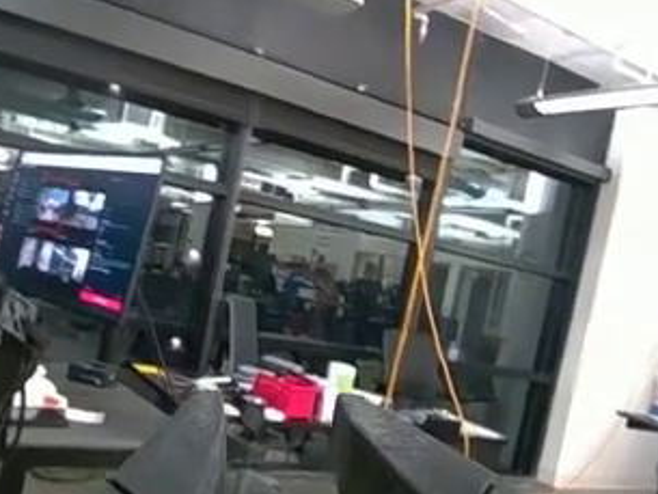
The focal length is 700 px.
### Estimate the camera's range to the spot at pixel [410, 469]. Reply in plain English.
The estimated depth of the spot at pixel [410, 469] from the camera is 7.8 centimeters.

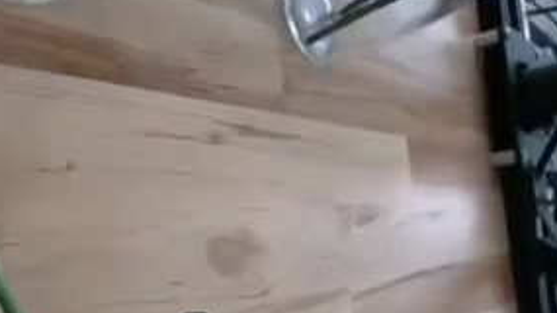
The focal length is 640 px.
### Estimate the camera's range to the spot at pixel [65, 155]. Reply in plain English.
The estimated depth of the spot at pixel [65, 155] from the camera is 20.3 centimeters.

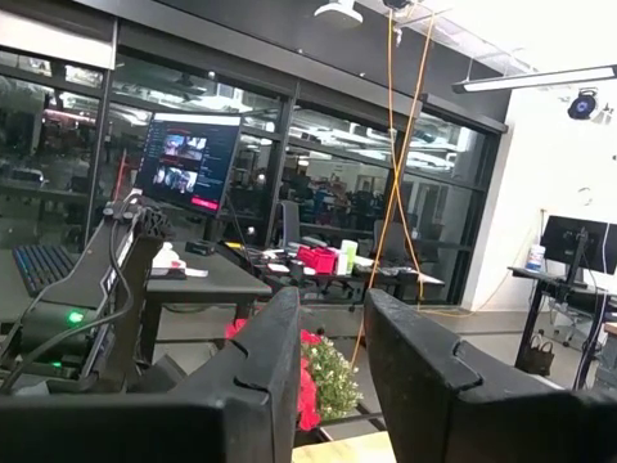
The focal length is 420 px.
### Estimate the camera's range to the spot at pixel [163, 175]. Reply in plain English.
The estimated depth of the spot at pixel [163, 175] from the camera is 142.9 centimeters.

